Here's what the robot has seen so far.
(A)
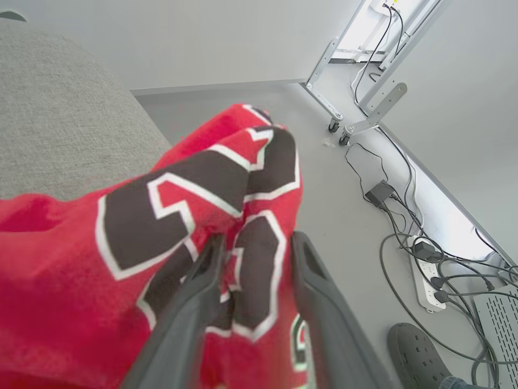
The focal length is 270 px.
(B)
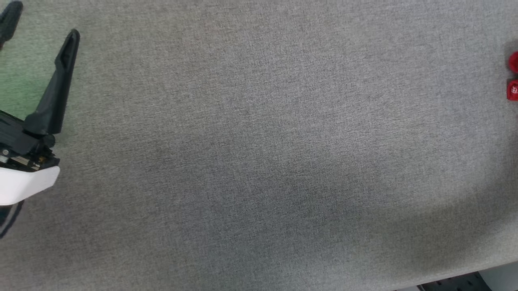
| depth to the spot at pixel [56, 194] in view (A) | 16.7 centimetres |
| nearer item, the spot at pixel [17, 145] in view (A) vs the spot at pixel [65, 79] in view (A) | the spot at pixel [17, 145] in view (A) |
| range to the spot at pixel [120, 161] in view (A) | 20.4 centimetres |
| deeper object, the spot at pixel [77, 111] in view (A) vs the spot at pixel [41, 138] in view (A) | the spot at pixel [77, 111] in view (A) |
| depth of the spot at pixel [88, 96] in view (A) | 23.4 centimetres |
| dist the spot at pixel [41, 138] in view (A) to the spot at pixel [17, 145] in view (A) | 1.6 centimetres |
